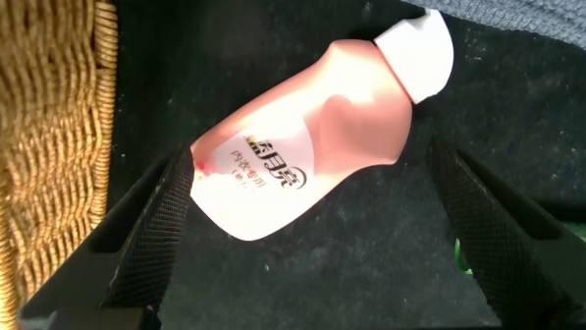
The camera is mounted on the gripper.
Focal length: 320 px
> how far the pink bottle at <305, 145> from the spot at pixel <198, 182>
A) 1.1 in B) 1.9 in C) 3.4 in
B
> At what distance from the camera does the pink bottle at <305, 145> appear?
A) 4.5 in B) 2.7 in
A
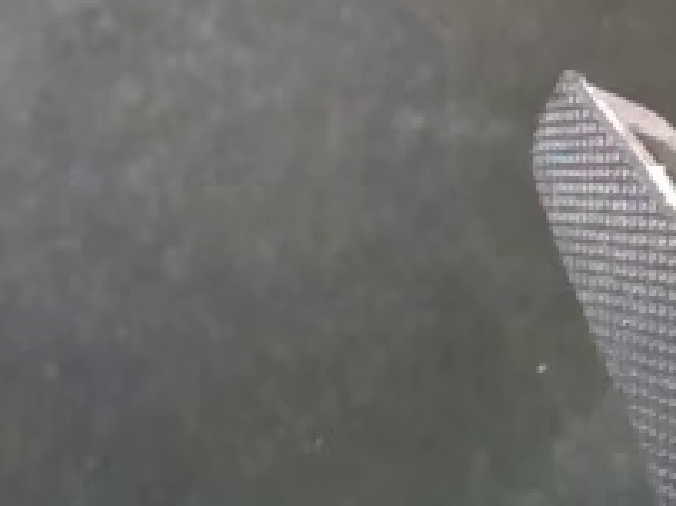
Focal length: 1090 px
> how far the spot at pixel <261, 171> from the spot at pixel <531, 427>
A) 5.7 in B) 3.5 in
B
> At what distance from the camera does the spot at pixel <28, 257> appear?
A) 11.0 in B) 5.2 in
A
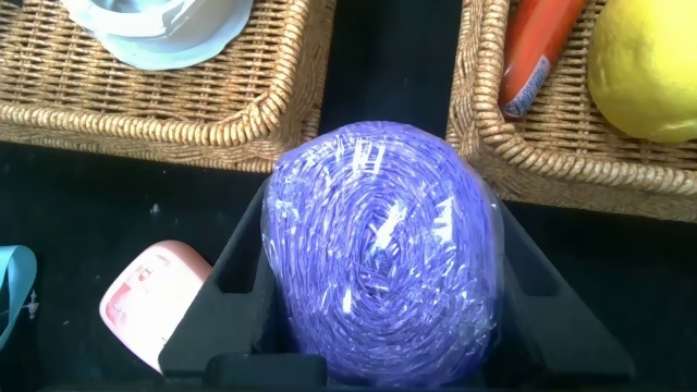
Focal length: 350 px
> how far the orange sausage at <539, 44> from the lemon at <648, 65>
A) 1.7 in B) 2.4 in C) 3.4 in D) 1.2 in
A
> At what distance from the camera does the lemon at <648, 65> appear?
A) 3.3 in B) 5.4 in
B
